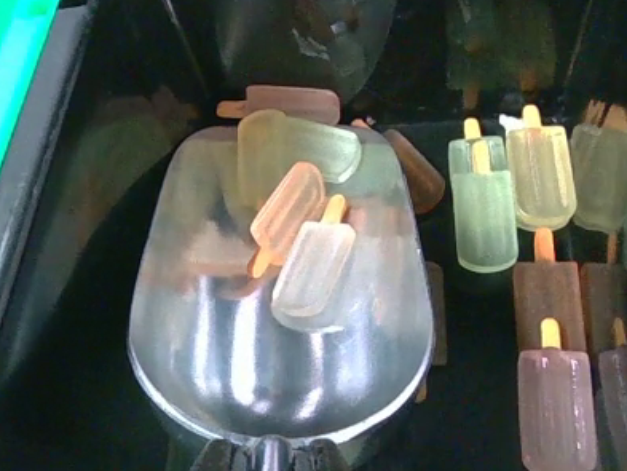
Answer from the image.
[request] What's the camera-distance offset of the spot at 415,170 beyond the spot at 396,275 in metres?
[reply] approx. 0.045 m
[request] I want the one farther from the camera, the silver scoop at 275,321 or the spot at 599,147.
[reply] the spot at 599,147
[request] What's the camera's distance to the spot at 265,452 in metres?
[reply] approx. 0.087 m
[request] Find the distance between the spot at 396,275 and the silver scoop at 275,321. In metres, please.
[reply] approx. 0.026 m
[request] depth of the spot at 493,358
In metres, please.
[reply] approx. 0.151 m
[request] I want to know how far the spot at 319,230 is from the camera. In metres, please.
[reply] approx. 0.130 m
